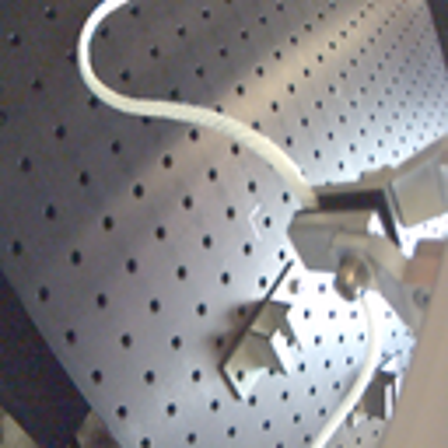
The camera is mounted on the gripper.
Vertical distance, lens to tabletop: 8.4 inches.
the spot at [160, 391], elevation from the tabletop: 0.0 inches.
